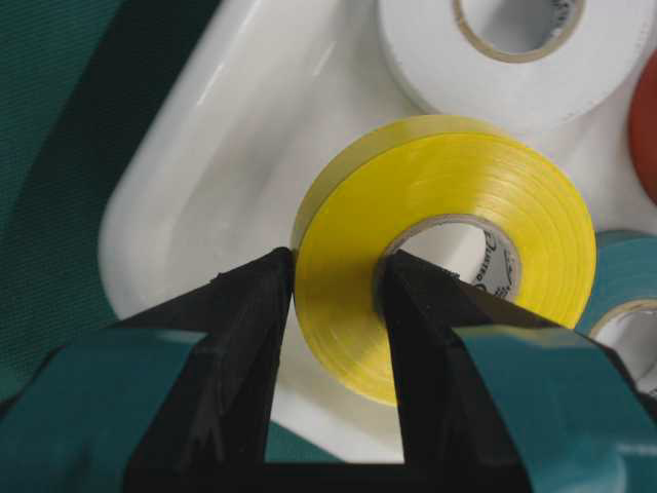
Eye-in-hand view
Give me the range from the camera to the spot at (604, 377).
0.083 meters

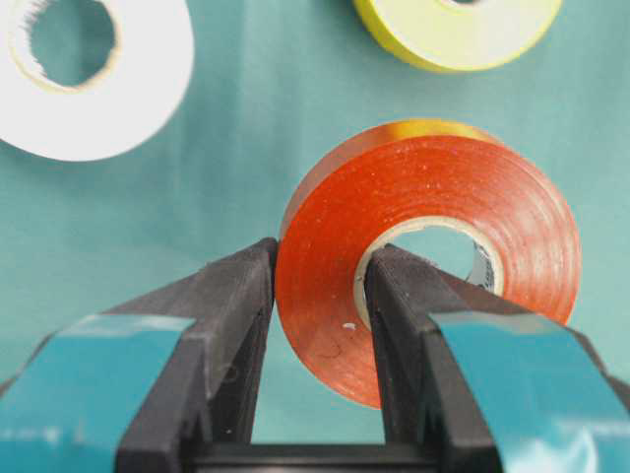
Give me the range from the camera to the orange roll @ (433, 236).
0.252 meters

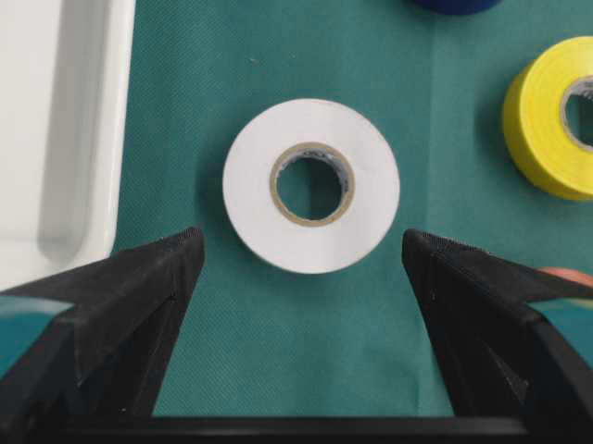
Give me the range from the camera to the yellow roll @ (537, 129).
0.265 meters

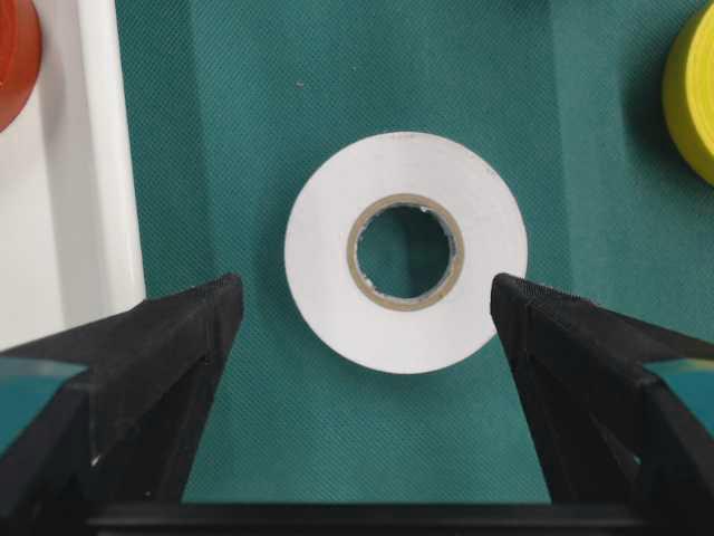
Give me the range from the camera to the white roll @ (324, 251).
0.224 meters

